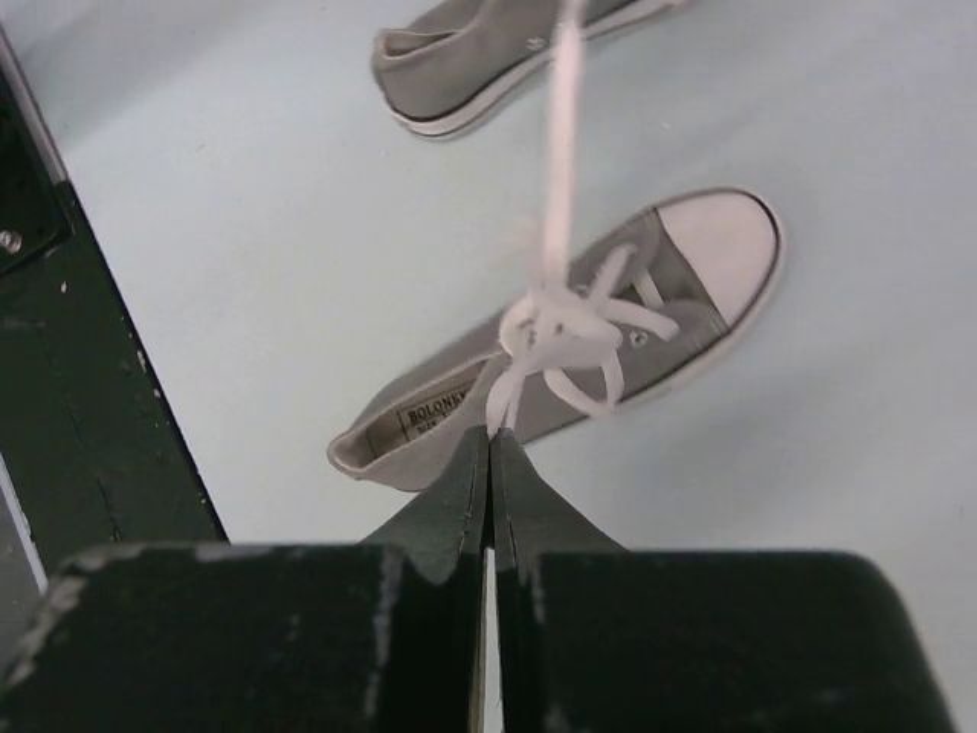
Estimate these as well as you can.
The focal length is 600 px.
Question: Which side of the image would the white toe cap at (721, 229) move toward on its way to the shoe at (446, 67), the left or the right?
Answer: left

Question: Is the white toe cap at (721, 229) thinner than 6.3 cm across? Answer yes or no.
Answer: yes

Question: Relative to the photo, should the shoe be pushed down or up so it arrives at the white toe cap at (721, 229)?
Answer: down

